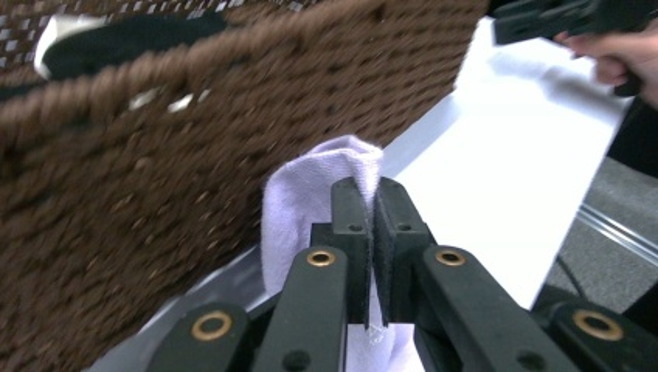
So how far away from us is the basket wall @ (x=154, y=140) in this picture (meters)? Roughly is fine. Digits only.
0.10
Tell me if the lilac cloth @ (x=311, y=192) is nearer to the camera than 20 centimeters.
yes
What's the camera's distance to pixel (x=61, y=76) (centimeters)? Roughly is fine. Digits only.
24
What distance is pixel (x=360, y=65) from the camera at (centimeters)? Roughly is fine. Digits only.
17
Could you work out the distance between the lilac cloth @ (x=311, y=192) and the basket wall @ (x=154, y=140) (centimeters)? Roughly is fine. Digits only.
6
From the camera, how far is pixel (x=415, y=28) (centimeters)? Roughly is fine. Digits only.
19
